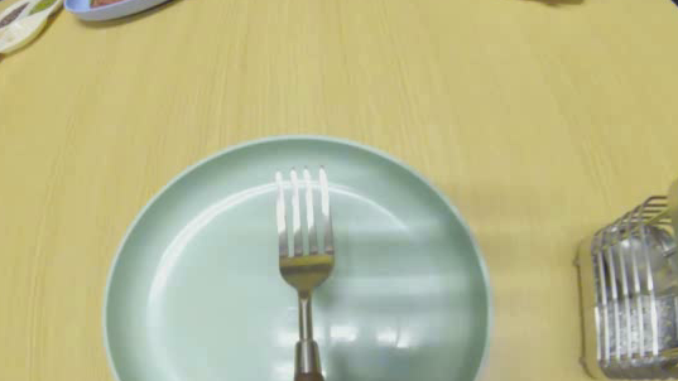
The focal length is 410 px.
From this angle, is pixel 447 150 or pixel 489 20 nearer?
pixel 447 150

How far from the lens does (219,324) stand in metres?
0.195

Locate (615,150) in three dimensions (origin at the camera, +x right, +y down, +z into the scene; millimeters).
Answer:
(206, -39, 251)

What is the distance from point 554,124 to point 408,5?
18.2cm

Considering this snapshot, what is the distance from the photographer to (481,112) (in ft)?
0.882

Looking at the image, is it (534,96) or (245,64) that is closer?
(534,96)

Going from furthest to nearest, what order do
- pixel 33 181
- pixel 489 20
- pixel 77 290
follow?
pixel 489 20 > pixel 33 181 > pixel 77 290

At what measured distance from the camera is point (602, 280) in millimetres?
182

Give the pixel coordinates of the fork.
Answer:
(304, 249)

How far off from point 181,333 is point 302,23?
29.3 centimetres

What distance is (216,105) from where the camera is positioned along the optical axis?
28.2 centimetres

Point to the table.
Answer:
(68, 178)

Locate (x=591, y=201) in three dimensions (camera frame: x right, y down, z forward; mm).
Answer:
(166, 4, 231)

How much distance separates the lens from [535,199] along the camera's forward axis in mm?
232

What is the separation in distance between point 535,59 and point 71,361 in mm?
423

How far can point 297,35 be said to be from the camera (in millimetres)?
318

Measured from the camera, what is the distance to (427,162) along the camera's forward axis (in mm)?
249

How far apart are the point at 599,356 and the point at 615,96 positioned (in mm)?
244

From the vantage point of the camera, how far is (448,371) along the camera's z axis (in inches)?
6.86

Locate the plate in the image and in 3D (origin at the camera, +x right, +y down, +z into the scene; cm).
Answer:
(207, 292), at (-7.0, 6.2, 20.4)
